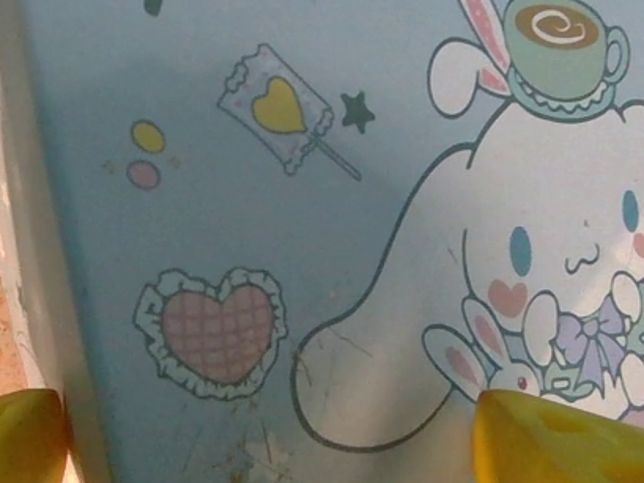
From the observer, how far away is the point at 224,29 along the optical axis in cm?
8.4

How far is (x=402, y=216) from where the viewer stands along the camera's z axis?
106mm

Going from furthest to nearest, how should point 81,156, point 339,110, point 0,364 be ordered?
point 0,364
point 339,110
point 81,156

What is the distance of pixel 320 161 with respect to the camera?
9.5 cm

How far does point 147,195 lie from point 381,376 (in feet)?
0.160

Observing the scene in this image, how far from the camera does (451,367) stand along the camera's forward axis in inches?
4.42

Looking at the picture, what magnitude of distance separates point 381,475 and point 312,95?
0.062 m

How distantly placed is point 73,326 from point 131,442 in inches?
0.66

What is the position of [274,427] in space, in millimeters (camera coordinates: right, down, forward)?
(-7, 27, 91)

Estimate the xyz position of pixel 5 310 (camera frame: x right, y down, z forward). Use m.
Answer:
(-0.066, 0.015, 0.123)

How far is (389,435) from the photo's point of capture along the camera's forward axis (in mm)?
103

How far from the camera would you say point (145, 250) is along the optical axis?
3.09 inches

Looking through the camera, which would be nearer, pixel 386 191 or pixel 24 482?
pixel 24 482

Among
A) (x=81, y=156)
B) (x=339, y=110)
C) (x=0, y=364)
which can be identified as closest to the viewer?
(x=81, y=156)

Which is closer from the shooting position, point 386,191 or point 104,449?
point 104,449

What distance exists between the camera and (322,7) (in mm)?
94

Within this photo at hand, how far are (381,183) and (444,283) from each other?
2.3 centimetres

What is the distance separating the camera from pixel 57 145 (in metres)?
0.071

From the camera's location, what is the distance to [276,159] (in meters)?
0.090

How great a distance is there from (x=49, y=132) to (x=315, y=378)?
0.172 ft

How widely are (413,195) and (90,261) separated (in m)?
0.056

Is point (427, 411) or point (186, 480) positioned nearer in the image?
point (186, 480)

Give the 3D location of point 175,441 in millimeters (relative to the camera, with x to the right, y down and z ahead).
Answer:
(-20, 27, 82)
